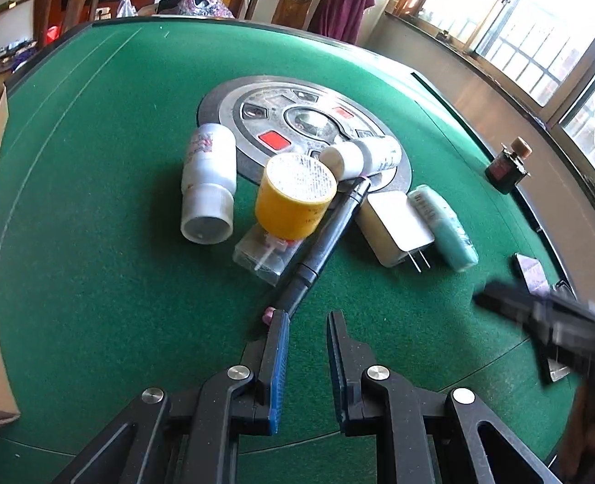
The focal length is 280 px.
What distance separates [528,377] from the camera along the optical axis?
0.581 feet

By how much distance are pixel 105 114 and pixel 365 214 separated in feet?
0.817

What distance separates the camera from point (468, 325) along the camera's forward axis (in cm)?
18.9

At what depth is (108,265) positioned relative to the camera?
0.134 metres

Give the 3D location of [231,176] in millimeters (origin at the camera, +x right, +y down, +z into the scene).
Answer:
(-39, -39, 160)

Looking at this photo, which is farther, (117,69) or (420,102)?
(420,102)

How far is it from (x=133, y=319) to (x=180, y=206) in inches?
3.10

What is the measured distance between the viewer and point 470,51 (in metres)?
1.088

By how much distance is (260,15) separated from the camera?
5.032 ft

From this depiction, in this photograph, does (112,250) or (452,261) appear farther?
(452,261)

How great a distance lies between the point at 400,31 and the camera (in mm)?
1419

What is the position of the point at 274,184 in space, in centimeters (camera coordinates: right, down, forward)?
(-1.2, -2.9, 14.0)

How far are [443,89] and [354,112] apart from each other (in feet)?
4.386

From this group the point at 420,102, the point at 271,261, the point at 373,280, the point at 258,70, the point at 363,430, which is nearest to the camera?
the point at 363,430

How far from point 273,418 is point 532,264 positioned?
0.362 m

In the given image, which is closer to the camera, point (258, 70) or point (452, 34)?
point (258, 70)

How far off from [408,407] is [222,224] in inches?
4.84

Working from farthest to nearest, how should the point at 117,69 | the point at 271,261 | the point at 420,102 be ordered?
the point at 420,102 → the point at 117,69 → the point at 271,261

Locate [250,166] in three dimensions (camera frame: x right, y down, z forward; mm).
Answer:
(-36, -58, 210)

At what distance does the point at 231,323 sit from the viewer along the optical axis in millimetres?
140

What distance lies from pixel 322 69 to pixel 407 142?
0.193 meters

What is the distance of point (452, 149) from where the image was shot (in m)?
0.381

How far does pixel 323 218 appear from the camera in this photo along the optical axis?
196 mm
